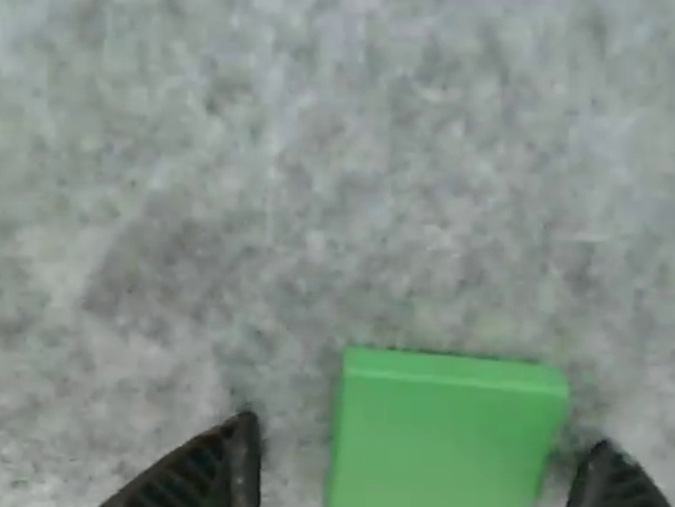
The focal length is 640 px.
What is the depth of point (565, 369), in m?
0.107
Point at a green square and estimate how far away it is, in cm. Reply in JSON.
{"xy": [444, 438], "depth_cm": 10.5}
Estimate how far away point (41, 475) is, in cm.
12.1
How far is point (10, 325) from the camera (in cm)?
10.5
